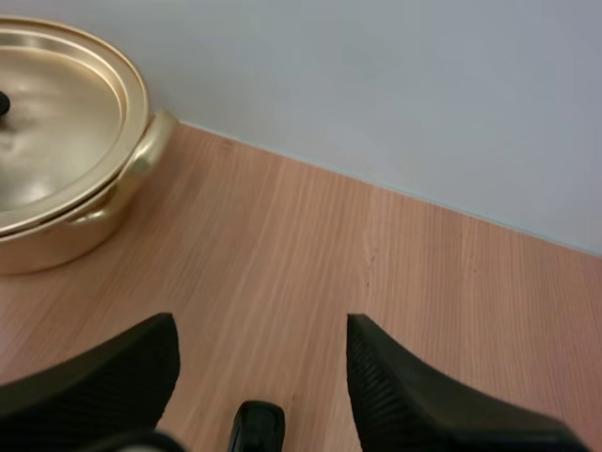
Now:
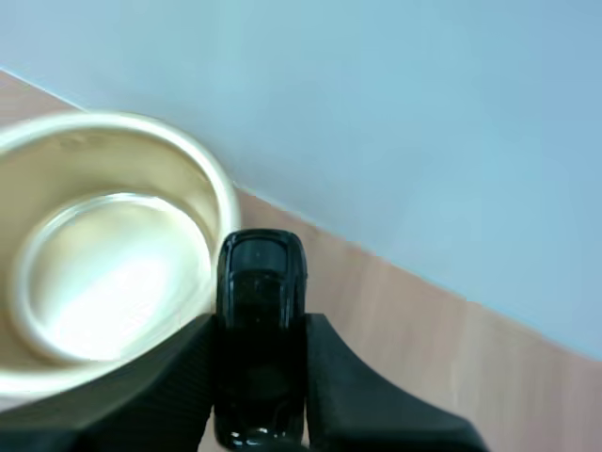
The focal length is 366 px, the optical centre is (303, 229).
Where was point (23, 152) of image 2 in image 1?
out of view
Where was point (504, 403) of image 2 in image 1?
[428, 283]
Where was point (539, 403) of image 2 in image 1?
[457, 281]
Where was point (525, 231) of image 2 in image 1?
[423, 124]
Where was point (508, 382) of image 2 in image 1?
[430, 267]
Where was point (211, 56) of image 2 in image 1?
out of view
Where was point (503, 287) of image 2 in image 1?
[420, 195]
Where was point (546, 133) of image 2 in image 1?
[416, 14]
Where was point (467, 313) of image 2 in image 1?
[391, 216]
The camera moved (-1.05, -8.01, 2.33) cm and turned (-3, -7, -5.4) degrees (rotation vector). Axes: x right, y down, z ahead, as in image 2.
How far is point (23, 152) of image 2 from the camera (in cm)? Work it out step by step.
Same point in image 1: out of view, so can't triangulate
Depth ≈ 20.7 cm
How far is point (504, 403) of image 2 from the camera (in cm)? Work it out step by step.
Same point in image 1: (428, 283)
Lens distortion: small
With the camera's turn undone = (428, 283) rotated by (3, 7, 5.4) degrees = (474, 280)
Shift in y = 280 - 403 = -123 px
Pixels from centre = 280 - 229 = 51 px
Depth = (focal length · move down - pixels from centre · move ahead) / shift = (366 · (-8.01) - 51 · 2.33) / (-123) = (-2931.66 - 118.83) / (-123) = -3050.49 / (-123) = 24.8 cm
